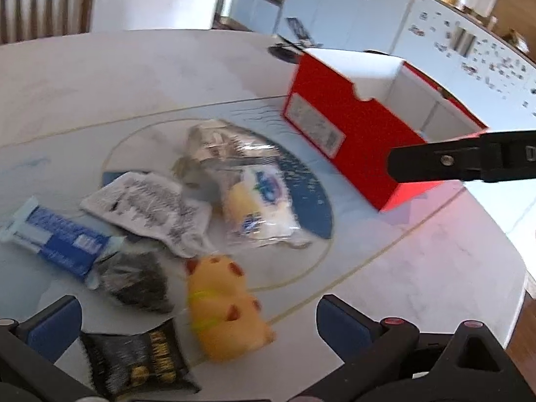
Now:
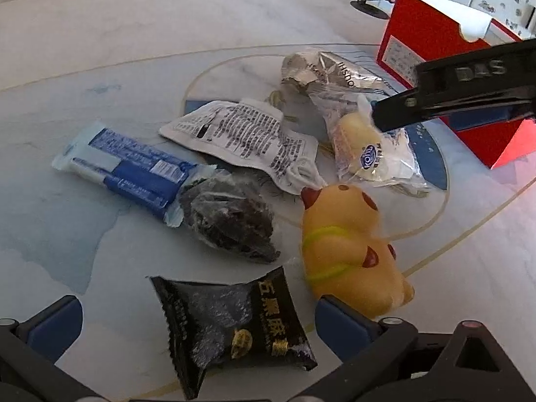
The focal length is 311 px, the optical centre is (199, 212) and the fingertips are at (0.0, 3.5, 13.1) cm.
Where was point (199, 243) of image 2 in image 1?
[110, 302]
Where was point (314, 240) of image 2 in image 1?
[193, 300]
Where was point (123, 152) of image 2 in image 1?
[52, 227]
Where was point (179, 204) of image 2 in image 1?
[95, 271]
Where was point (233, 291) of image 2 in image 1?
[132, 339]
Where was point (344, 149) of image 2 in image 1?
[230, 216]
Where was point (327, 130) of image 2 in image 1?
[219, 196]
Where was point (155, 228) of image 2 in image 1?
[78, 290]
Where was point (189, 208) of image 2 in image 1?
[102, 276]
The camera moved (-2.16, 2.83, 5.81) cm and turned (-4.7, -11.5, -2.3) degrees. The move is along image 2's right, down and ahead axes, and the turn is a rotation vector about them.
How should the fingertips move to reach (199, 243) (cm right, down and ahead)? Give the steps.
Same point in image 1: (110, 302)
Lens distortion: too large to triangulate
Depth by eye ~ 17.4 cm
Right of the camera = (x - centre x) * depth / focal length = (199 - 199) * 17.4 / 311 = 0.0 cm
Down from the camera = (y - centre y) * depth / focal length = (243 - 212) * 17.4 / 311 = 1.7 cm
Offset = (right, down, depth) - fingertips = (0.0, 1.7, 17.4) - (0.0, 3.5, 13.1) = (0.0, -1.8, 4.3) cm
Between the fingers? no
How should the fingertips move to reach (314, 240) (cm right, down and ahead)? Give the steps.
Same point in image 1: (193, 300)
Lens distortion: too large to triangulate
Depth by eye ~ 13.9 cm
Right of the camera ~ 5.4 cm
Down from the camera ~ 1.3 cm
Offset = (right, down, depth) - fingertips = (5.4, 1.3, 13.9) - (0.0, 3.5, 13.1) = (5.4, -2.2, 0.8) cm
Between the fingers? no
